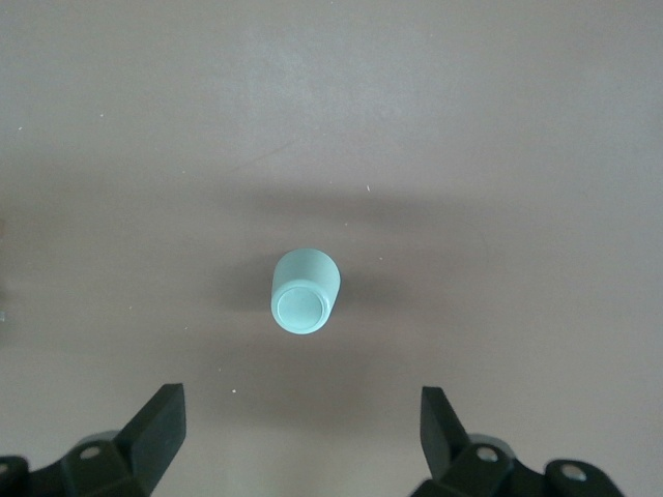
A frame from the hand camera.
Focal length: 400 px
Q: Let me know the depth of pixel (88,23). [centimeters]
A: 38.8 cm from the camera.
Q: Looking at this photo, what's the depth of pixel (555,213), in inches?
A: Roughly 17.2 in from the viewpoint.
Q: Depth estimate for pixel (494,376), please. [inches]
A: It's about 19.4 in away.
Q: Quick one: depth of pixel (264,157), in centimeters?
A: About 42.3 cm.
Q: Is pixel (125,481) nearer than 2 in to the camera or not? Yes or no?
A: no
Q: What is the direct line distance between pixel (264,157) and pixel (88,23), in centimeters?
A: roughly 21.1 cm
